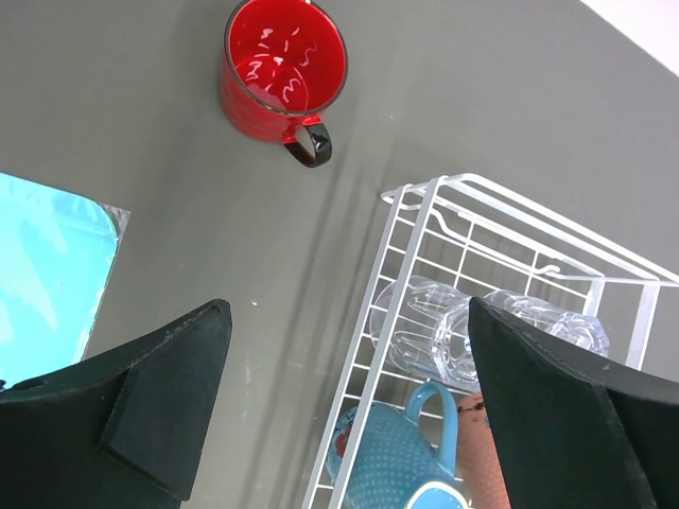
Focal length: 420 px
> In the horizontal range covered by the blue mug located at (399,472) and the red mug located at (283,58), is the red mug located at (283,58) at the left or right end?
left
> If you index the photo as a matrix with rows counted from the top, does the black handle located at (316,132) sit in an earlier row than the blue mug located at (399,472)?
yes
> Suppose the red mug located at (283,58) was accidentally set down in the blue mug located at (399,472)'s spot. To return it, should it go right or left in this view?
left
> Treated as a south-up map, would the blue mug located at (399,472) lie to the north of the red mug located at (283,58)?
yes
